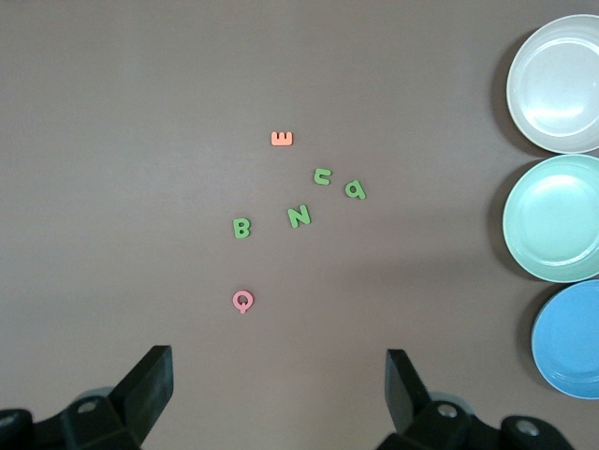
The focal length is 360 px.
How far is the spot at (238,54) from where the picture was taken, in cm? 56.5 centimeters
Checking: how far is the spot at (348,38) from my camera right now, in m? 0.558 meters
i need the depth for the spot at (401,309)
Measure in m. 0.602 meters
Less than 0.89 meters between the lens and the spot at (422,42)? Yep
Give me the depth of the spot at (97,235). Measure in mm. 604 millimeters
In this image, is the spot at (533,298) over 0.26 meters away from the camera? Yep
